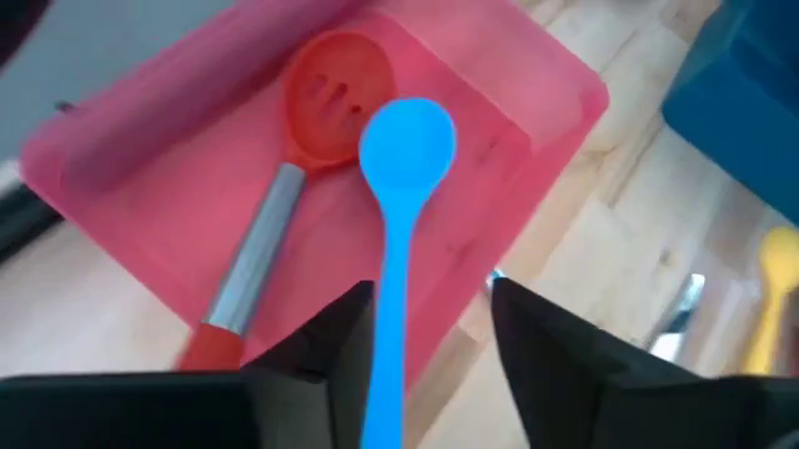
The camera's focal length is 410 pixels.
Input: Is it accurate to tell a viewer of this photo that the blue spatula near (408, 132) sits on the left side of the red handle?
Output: no
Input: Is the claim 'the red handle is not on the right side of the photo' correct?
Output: yes
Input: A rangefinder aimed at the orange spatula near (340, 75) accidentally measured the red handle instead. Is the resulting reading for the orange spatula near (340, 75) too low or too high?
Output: too low
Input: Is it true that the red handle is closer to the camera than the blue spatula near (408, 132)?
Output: yes
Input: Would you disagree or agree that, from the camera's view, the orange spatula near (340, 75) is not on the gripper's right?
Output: agree
